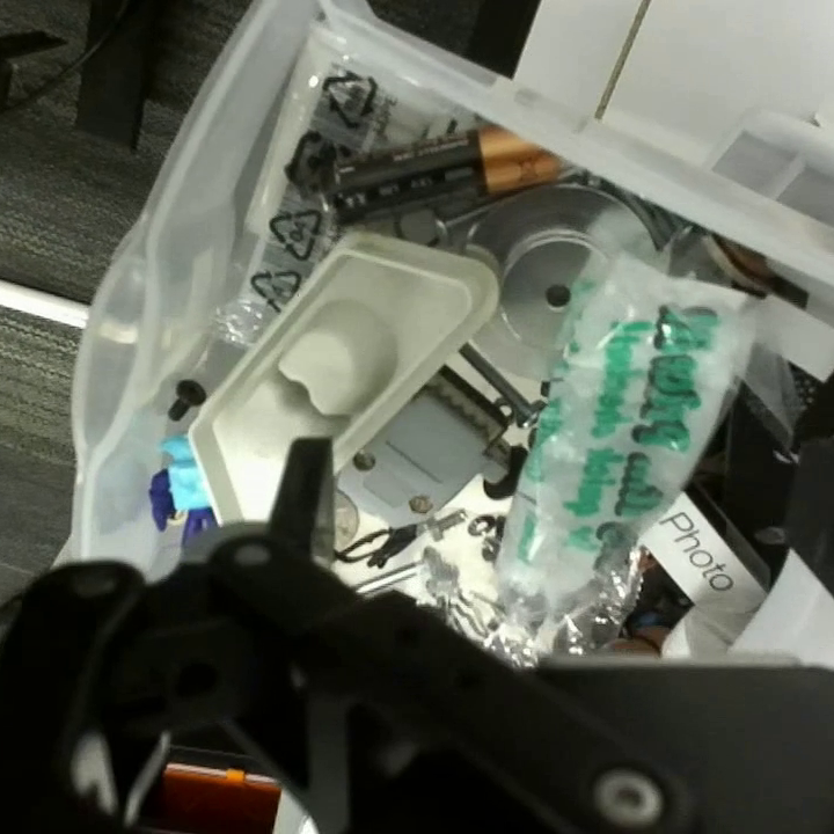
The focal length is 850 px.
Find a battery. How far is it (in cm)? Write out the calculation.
Location: (475, 163)
Edge pixels: (434, 137), (446, 198)
Span in pixels = √((446 − 434)² + (198 − 137)²) = 62 px
True span ≈ 1.2 cm
Depth = focal length × true span ÷ span in pixels = 850 × 1.2 ÷ 62 = 16.5 cm
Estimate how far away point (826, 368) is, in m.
0.166
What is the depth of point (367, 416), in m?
0.198
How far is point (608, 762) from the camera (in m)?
0.071
